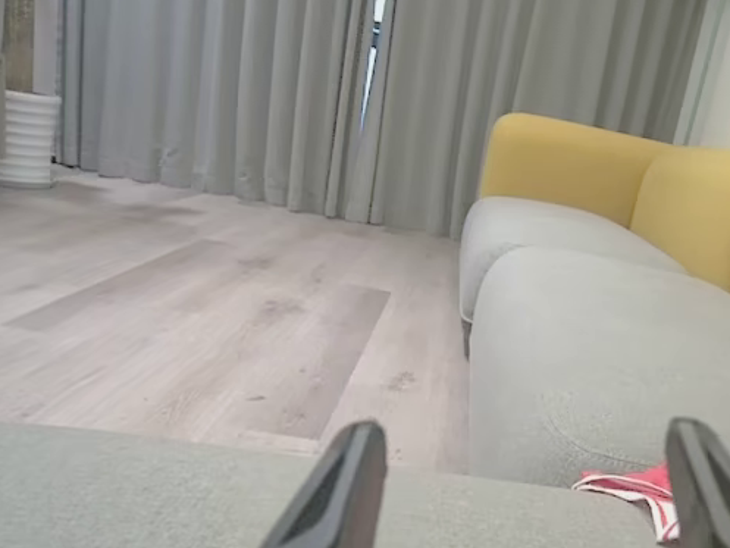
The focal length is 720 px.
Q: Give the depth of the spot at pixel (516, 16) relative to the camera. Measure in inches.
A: 139.0 in
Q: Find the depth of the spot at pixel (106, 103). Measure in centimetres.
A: 383.2 cm
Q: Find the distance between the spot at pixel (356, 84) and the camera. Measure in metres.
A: 3.691 m
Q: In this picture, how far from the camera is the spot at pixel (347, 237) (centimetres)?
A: 328.2 cm
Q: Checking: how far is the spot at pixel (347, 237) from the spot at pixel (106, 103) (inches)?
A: 54.7 in
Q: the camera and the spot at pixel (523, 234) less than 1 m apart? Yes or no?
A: no
